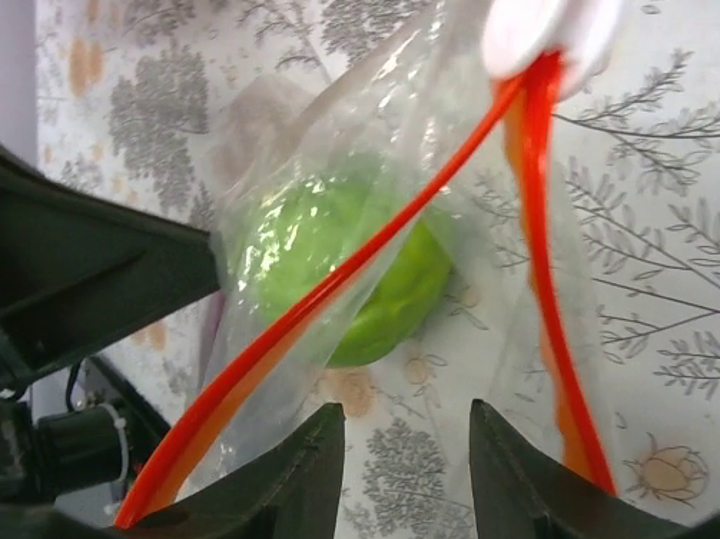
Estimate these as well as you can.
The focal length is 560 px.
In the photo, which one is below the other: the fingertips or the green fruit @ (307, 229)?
the fingertips
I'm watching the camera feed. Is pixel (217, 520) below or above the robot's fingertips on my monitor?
below
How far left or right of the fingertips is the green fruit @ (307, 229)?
3.2 cm left
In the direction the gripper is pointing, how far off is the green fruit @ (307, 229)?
roughly 6.2 cm
